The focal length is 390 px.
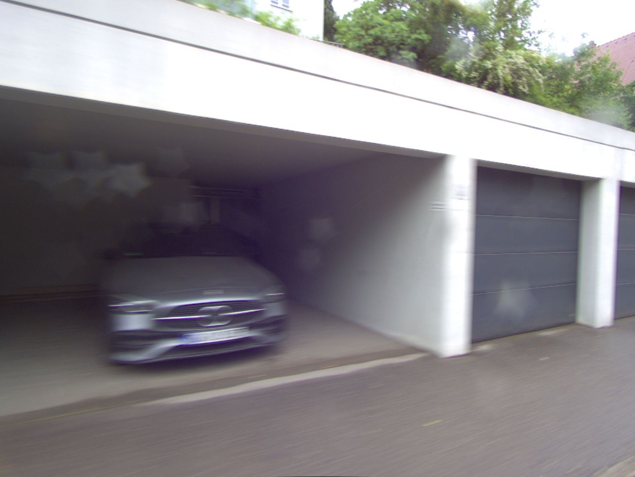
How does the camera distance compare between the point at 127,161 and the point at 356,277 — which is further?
the point at 127,161

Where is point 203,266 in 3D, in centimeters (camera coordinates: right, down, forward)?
(-120, 28, 414)

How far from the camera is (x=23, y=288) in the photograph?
700 cm

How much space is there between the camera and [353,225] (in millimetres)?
6004

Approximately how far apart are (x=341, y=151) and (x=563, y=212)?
367 cm

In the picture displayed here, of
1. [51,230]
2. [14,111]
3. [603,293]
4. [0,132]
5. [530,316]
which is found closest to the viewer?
[14,111]

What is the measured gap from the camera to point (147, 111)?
9.92 ft

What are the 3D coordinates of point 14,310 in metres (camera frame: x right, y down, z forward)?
(-4.67, 1.06, 6.09)

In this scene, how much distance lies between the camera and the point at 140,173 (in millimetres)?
7908

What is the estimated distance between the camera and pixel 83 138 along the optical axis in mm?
5053

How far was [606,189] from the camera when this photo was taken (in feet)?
20.2

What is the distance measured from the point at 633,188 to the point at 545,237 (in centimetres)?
281

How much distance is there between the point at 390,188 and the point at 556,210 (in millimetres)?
2881

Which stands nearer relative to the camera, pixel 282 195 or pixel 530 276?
pixel 530 276

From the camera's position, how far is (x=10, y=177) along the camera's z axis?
6.94 meters

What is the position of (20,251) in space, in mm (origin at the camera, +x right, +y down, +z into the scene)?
(-5262, 228, 7032)

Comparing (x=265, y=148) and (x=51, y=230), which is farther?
(x=51, y=230)

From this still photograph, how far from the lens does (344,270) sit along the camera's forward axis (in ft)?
20.2

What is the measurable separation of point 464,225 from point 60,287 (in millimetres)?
7084

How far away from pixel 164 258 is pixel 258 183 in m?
5.23

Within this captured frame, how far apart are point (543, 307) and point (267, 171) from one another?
208 inches

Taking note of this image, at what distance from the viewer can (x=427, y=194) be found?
457 centimetres

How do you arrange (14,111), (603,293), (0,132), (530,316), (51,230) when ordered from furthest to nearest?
(51,230) → (603,293) → (530,316) → (0,132) → (14,111)
